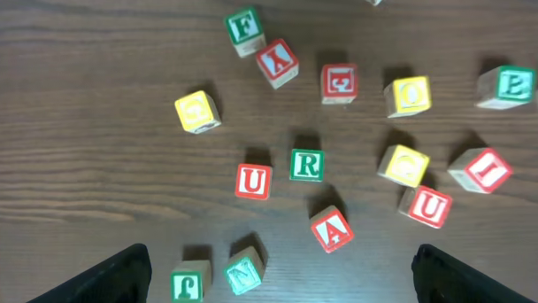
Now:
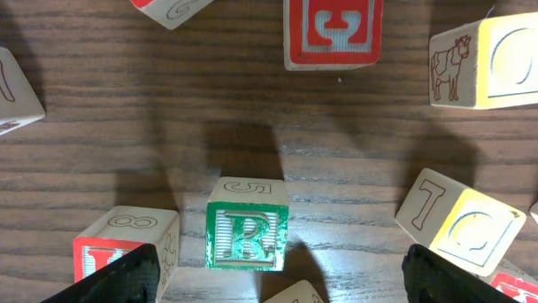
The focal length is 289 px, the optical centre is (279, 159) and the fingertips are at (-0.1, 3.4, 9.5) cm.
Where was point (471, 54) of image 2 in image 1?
[392, 92]
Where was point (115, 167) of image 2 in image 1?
[246, 145]
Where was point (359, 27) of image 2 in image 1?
[348, 83]
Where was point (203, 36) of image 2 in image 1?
[288, 91]
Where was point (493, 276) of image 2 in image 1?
[418, 188]
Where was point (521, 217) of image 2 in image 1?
[426, 158]
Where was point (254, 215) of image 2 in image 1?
[310, 155]
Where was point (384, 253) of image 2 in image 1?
[373, 192]
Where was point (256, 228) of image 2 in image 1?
[311, 161]
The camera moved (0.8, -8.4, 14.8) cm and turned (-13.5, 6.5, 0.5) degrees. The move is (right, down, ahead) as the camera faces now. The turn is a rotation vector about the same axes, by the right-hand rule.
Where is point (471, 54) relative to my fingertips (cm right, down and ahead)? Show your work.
Same point in image 1: (392, 92)
Lens distortion: small
Corrected for the turn = (392, 92) rotated by (13.5, -6.5, -0.5) degrees = (363, 18)
Parallax in x = 363 - 471 = -108 px
Pixels from centre = 363 - 279 = 84 px
Depth = (focal length * move right - pixels from centre * move ahead) / parallax = (289 * 0.8 - 84 * 14.8) / (-108) = (231.2 - 1243.2) / (-108) = -1012 / (-108) = 9.4 cm
Right of the camera = (x - centre x) * depth / focal length = (471 - 279) * 9.4 / 289 = 6.2 cm
Down from the camera = (y - centre y) * depth / focal length = (54 - 159) * 9.4 / 289 = -3.4 cm
From the fingertips = (right, down, depth) - fingertips = (6.2, -3.4, 9.4) - (-0.1, 3.4, 9.5) = (6.3, -6.8, -0.1) cm
Is that point where the fingertips would close? no
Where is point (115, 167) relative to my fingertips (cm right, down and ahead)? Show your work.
Same point in image 1: (246, 145)
Lens distortion: small
Corrected for the turn = (246, 145) rotated by (13.5, -6.5, -0.5) degrees = (210, 74)
Parallax in x = 210 - 115 = 95 px
Pixels from centre = 210 - 279 = -69 px
Depth = (focal length * move right - pixels from centre * move ahead) / parallax = (289 * 0.8 - (-69) * 14.8) / 95 = (231.2 - (-1021.2)) / 95 = 1252.4 / 95 = 13.2 cm
Right of the camera = (x - centre x) * depth / focal length = (115 - 279) * 13.2 / 289 = -7.5 cm
Down from the camera = (y - centre y) * depth / focal length = (167 - 159) * 13.2 / 289 = 0.4 cm
From the fingertips = (right, down, depth) - fingertips = (-7.5, 0.4, 13.2) - (-0.1, 3.4, 9.5) = (-7.4, -3.0, 3.7) cm
Is that point where the fingertips would close? no
